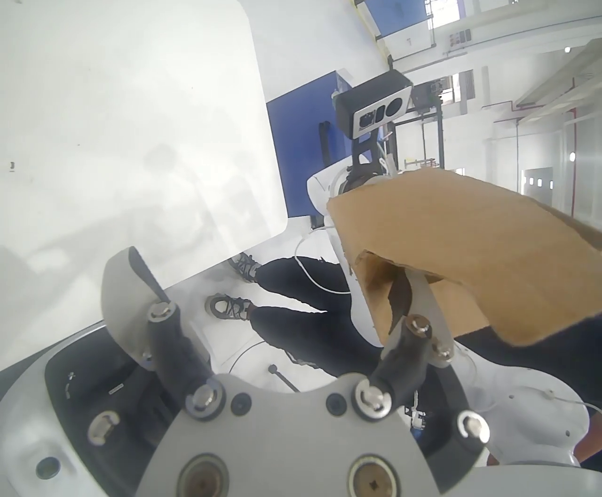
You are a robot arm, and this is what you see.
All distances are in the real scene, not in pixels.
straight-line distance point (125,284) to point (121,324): 0.5 inches
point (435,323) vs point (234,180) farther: point (234,180)
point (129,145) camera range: 12.9 inches
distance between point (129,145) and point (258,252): 49.1 inches
